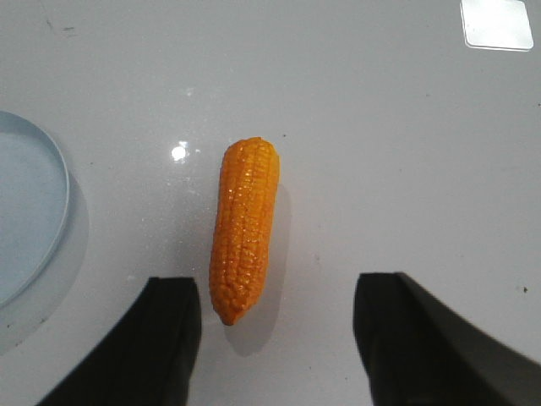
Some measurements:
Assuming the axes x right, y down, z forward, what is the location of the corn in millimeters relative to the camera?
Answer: (-12, -20, 298)
